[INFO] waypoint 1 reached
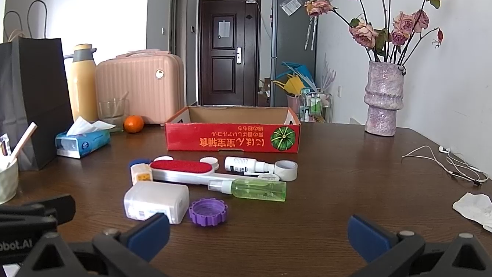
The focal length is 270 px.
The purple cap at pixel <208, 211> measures 2 in across.
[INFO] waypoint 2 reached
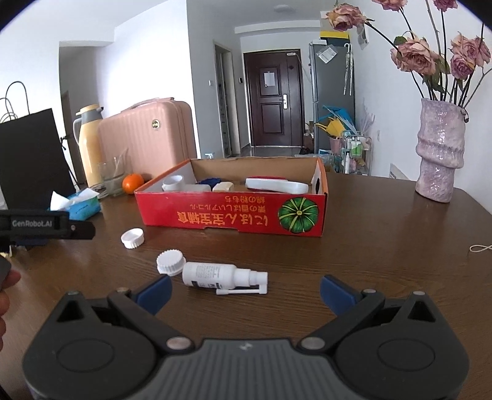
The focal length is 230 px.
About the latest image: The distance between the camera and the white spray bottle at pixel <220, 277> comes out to 10 in.
